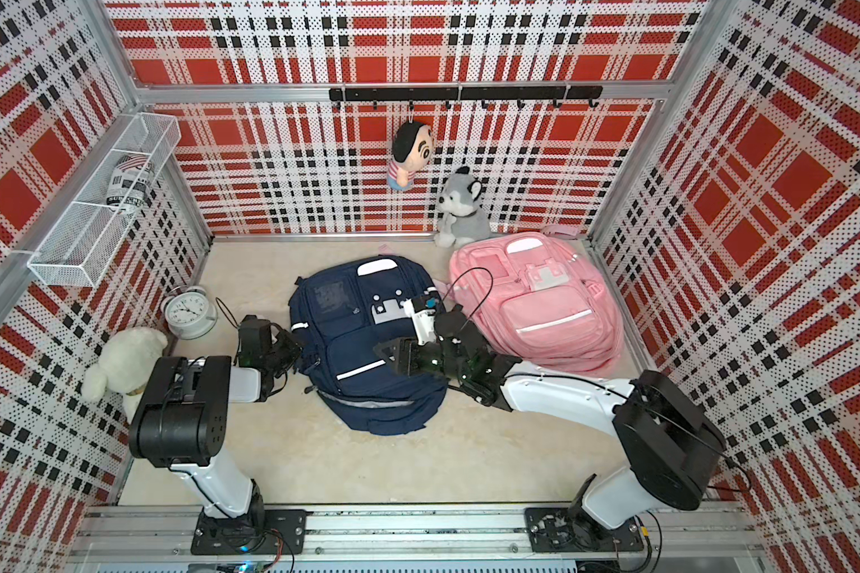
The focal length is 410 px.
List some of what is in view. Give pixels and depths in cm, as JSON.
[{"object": "white wire mesh shelf", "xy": [78, 249], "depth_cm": 69.7}, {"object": "cartoon boy doll", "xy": [413, 142], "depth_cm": 91.8}, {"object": "striped can on shelf", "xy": [130, 178], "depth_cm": 76.5}, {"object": "grey white husky plush", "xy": [461, 222], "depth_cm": 112.8}]
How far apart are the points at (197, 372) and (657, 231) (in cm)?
105.3
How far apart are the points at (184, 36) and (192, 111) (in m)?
0.167
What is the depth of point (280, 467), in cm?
82.9
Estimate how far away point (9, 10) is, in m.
0.629
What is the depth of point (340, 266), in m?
1.110
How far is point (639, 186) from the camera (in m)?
1.081
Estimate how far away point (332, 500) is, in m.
0.789
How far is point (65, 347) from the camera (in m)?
0.731
